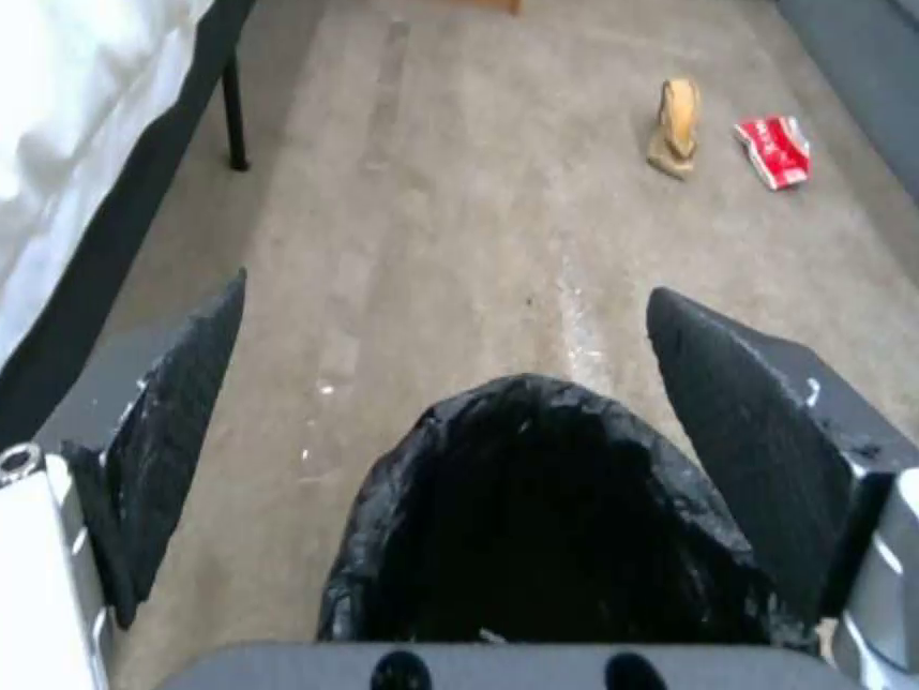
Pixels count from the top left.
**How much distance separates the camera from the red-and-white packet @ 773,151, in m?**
about 1.072 m

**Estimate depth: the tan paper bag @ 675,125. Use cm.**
about 99.7 cm

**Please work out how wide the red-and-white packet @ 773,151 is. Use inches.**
about 4.9 in

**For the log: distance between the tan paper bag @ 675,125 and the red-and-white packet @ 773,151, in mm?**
about 254 mm

